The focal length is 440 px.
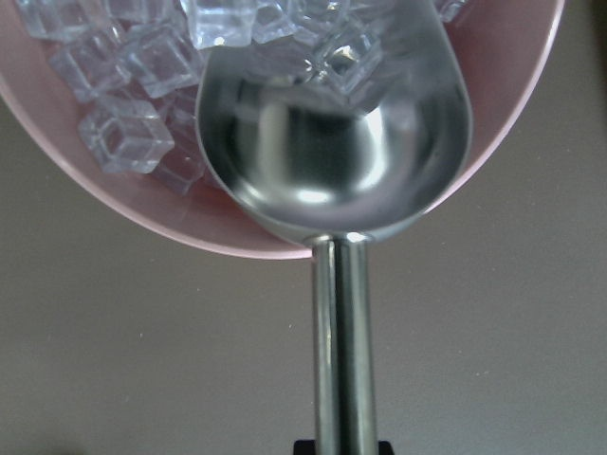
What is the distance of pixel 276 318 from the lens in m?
0.254

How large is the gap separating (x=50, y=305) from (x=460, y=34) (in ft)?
0.829

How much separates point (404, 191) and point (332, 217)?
0.029 meters

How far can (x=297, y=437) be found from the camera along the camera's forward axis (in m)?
0.262

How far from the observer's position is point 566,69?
0.256 metres

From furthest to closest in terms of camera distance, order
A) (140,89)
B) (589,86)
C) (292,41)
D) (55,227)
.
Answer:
(589,86) → (55,227) → (140,89) → (292,41)

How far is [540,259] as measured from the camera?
0.871ft

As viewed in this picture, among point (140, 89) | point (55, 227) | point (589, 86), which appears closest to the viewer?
point (140, 89)

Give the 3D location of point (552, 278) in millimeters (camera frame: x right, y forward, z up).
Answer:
(151, 267, -32)

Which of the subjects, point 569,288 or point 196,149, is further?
point 569,288

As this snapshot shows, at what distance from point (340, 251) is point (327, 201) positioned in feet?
0.076

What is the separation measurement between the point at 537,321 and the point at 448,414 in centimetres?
7.9

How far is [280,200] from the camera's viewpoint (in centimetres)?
14.2

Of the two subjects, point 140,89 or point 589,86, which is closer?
point 140,89

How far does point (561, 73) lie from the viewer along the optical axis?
0.838 feet

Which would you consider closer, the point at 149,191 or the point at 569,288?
the point at 149,191

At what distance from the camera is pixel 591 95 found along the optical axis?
0.259 meters

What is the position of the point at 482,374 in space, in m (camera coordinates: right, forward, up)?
(0.109, 0.269, -0.092)

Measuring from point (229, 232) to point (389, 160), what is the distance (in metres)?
0.073

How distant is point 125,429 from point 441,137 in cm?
23.3

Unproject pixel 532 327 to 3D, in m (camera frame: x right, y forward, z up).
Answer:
(0.140, 0.269, -0.062)

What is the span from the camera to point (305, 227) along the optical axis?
0.434ft

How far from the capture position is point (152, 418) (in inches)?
9.94
